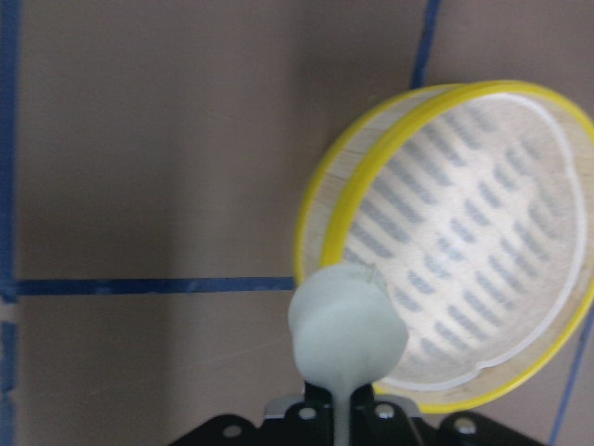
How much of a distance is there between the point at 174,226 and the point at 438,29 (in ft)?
0.724

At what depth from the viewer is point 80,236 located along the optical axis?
25.7 cm

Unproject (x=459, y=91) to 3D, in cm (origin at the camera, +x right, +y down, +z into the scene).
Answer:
(9.0, -7.5, 24.1)

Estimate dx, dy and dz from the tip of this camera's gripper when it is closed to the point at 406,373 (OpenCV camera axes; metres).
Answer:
(0.061, 0.045, 0.135)

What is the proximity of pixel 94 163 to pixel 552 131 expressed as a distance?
296 millimetres

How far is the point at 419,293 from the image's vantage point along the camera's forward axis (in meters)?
0.303

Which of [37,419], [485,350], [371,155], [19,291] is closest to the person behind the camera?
[371,155]

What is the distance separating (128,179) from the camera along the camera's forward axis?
0.258 m

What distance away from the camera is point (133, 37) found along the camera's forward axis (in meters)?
0.241

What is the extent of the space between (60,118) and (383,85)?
200mm

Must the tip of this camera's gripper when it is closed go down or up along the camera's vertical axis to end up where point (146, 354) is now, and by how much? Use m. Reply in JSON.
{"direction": "down", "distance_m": 0.029}

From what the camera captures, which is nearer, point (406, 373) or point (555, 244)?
point (406, 373)

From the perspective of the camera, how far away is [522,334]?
32.4 centimetres

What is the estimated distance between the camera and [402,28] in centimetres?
28.6

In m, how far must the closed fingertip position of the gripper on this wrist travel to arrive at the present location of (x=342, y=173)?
0.123

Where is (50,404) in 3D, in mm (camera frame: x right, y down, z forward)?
(-160, 116, 275)

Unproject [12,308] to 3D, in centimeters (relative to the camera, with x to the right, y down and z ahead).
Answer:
(-17.1, 5.0, 25.5)

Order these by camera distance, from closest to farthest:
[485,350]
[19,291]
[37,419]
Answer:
[19,291], [37,419], [485,350]

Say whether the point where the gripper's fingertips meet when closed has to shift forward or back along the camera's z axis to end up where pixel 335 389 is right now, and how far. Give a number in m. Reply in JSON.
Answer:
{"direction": "back", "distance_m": 0.020}

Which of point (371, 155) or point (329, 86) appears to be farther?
point (329, 86)

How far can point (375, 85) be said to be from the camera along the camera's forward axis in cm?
29.0

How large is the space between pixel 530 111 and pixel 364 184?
0.471 feet

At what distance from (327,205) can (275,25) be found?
115 millimetres

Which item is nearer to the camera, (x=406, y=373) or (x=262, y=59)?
(x=262, y=59)

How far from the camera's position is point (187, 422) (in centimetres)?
30.9

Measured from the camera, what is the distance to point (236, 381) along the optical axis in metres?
0.313

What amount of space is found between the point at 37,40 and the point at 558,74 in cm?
35.6
